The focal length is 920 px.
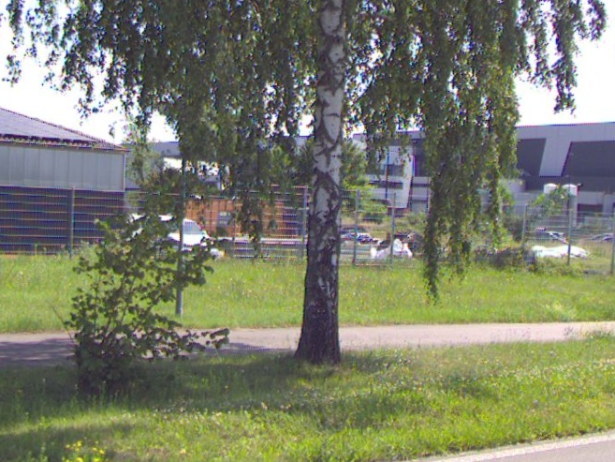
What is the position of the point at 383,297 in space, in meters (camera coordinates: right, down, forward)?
(1.65, 1.46, 21.64)

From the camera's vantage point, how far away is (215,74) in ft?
29.0

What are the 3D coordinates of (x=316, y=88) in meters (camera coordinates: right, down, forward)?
(0.08, -1.63, 11.21)

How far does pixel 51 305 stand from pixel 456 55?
7.36 m

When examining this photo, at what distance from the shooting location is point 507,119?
12286 mm

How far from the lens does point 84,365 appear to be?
351 inches

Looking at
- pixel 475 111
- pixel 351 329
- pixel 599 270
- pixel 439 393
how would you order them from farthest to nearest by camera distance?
pixel 599 270 > pixel 351 329 > pixel 475 111 > pixel 439 393

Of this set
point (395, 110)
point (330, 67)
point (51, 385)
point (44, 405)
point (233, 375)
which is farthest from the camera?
point (395, 110)

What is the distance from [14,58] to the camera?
11.0m

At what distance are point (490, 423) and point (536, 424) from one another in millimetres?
458

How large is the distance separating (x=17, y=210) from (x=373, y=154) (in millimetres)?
18189

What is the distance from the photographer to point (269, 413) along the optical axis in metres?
7.02

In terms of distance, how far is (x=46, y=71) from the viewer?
38.1 ft

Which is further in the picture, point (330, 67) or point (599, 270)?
point (599, 270)

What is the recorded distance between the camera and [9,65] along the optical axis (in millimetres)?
11074

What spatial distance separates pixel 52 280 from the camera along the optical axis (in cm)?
1884

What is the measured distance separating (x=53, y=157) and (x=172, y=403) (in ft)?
72.2

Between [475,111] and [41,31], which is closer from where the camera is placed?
[41,31]

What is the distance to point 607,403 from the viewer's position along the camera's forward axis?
854 centimetres

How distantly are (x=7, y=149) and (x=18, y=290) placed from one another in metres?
12.1

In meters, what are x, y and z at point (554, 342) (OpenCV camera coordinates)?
(3.72, 1.66, 15.03)

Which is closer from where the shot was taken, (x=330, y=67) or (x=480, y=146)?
(x=330, y=67)

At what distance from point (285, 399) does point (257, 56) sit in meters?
3.78
